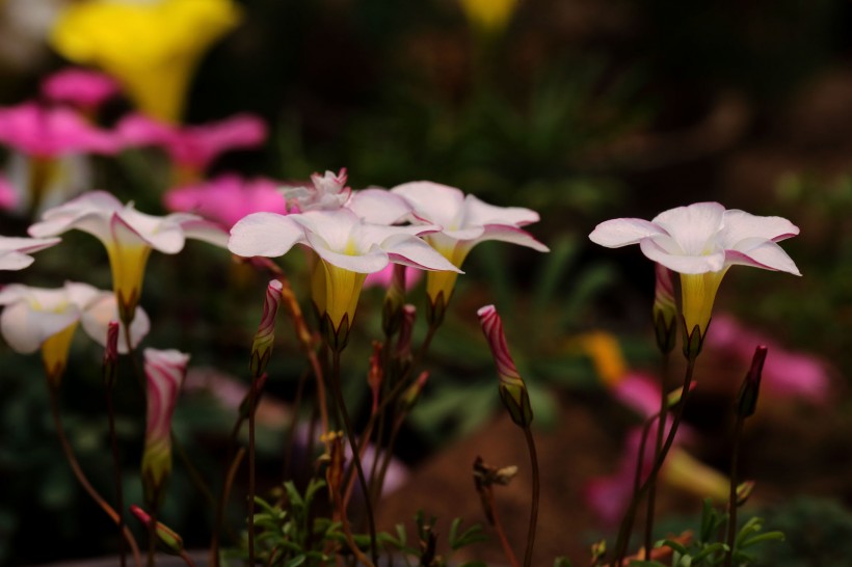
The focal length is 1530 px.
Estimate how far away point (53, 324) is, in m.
0.237
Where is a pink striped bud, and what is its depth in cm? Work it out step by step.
Location: (161, 417)
Endpoints: (151, 507), (167, 351)
Size in the image = √((167 − 151)² + (507 − 351)²) = 157 px
True size ≈ 2.4 cm
Distance = focal length × true size / size in the image = 1530 × 2.4 / 157 = 23.4 cm
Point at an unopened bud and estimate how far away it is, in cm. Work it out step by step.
Location: (506, 369)
Endpoints: (485, 306), (526, 427)
Size in the image = √((526 − 485)² + (427 − 306)²) = 128 px
True size ≈ 1.8 cm
Distance = focal length × true size / size in the image = 1530 × 1.8 / 128 = 21.5 cm
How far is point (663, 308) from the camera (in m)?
0.228
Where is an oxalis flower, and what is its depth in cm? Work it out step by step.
Location: (336, 254)
Endpoints: (230, 240), (456, 271)
Size in the image = √((456 − 230)² + (271 − 240)²) = 228 px
True size ≈ 3.2 cm
Distance = focal length × true size / size in the image = 1530 × 3.2 / 228 = 21.5 cm
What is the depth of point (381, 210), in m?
0.228
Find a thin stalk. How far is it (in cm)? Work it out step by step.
Location: (354, 452)
Endpoints: (331, 354), (377, 562)
Size in the image = √((377 − 331)² + (562 − 354)²) = 213 px
True size ≈ 3.1 cm
Distance = focal length × true size / size in the image = 1530 × 3.1 / 213 = 22.3 cm
